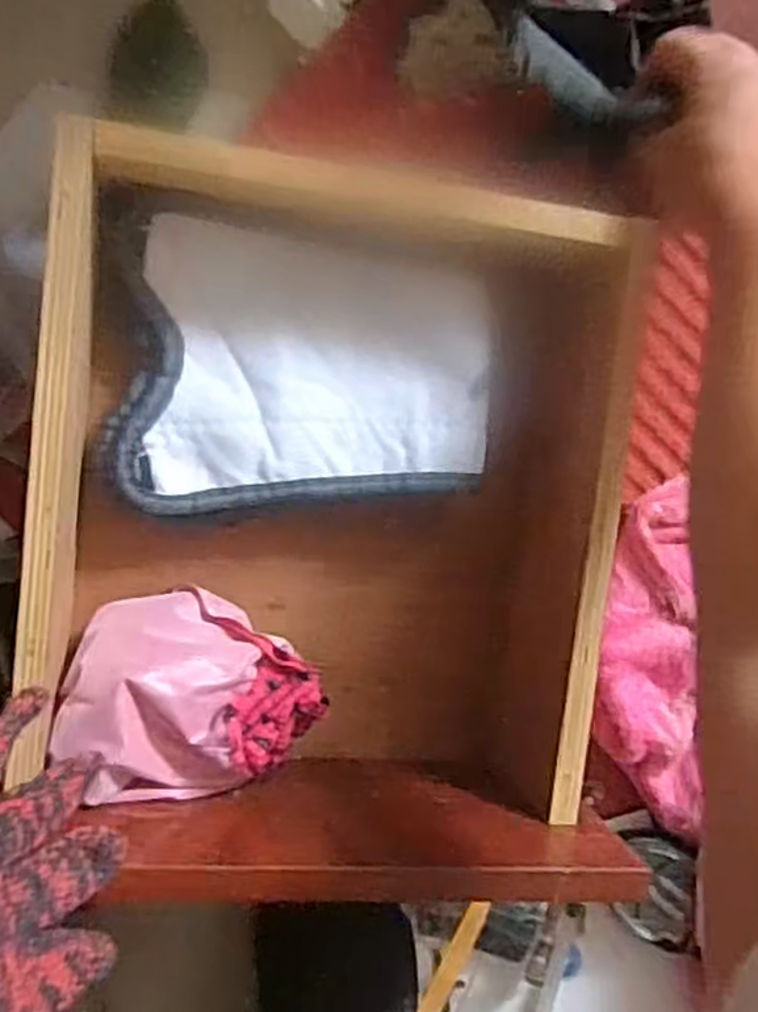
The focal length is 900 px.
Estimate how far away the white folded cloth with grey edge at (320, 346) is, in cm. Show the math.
Opposite edges: (111, 420), (489, 417)
Physical size ≈ 19.1 cm
Apparent size = sqrt((489 - 111)^2 + (420 - 417)^2) = 378 px
Depth = focal length * physical size / apparent size = 900 * 19.1 / 378 = 45.5 cm
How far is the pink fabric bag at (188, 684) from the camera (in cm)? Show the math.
Opposite edges: (58, 698), (327, 698)
Physical size ≈ 13.3 cm
Apparent size = 327 - 58 = 269 px
Depth = focal length * physical size / apparent size = 900 * 13.3 / 269 = 44.5 cm
